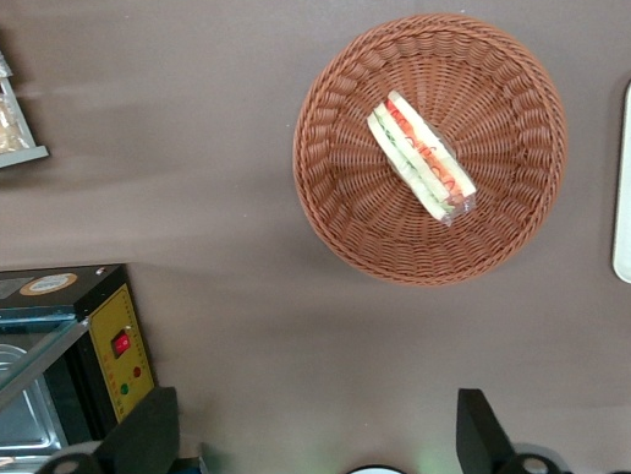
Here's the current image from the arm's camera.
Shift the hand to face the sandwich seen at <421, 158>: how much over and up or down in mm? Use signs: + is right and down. (+78, -83)
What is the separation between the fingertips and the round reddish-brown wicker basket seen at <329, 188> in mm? 411
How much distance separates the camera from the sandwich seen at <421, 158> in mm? 473
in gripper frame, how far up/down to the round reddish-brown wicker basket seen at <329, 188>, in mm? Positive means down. -50
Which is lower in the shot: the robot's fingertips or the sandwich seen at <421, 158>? the robot's fingertips
